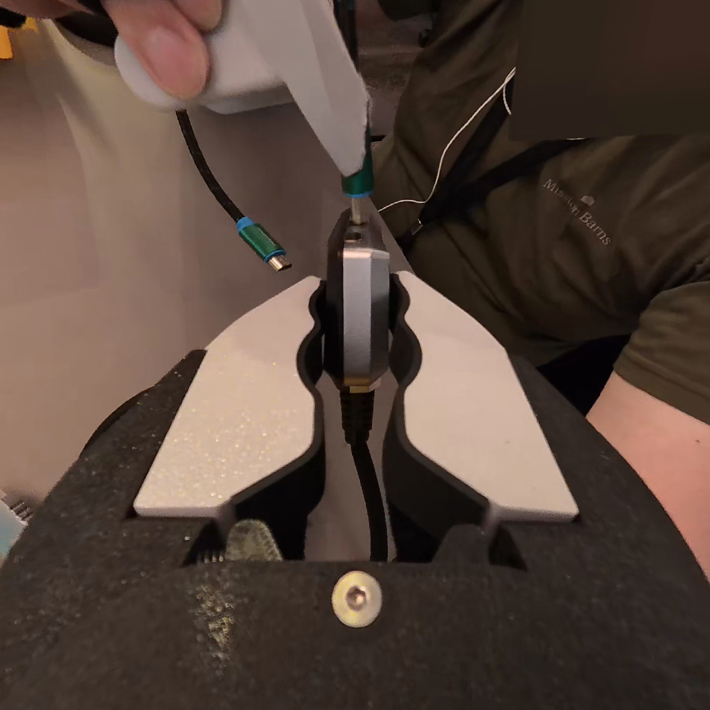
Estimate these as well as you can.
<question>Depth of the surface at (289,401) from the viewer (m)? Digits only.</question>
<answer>0.083</answer>
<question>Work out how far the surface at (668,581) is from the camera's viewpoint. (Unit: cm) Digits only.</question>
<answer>5.8</answer>
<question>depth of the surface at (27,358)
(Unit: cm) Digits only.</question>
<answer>23.8</answer>
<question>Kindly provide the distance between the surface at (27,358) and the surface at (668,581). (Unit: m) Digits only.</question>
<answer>0.289</answer>
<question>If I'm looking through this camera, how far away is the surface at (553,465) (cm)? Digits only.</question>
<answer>7.2</answer>
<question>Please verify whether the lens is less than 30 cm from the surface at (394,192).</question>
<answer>no</answer>
